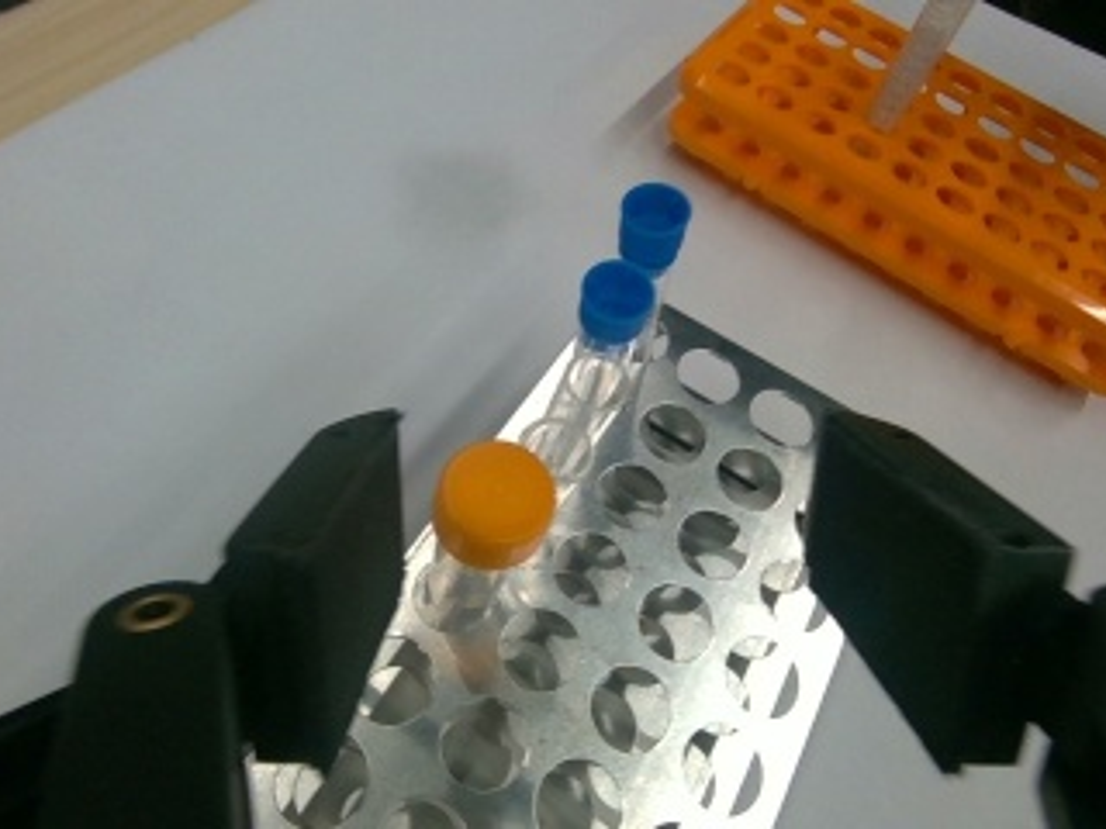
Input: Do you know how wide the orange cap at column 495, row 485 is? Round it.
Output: Approximately 2 centimeters.
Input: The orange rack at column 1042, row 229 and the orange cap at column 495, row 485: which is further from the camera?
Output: The orange rack.
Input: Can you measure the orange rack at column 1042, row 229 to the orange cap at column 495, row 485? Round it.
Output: Approximately 31 centimeters.
